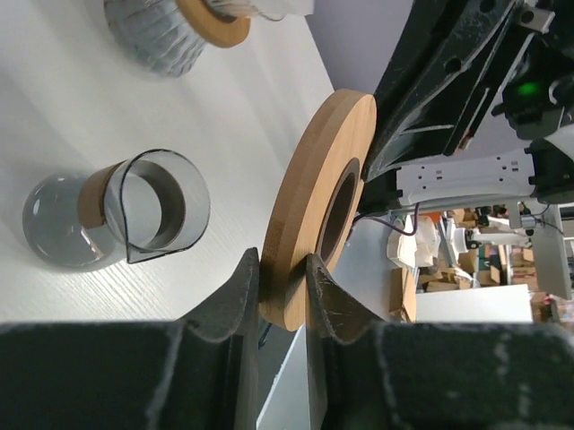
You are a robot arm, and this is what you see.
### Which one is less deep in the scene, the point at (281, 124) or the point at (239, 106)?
the point at (239, 106)

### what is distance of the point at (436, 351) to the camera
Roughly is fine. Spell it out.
three centimetres

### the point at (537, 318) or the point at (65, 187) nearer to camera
the point at (65, 187)

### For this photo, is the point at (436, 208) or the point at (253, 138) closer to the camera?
the point at (253, 138)

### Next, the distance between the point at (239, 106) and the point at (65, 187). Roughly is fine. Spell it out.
twenty-seven centimetres

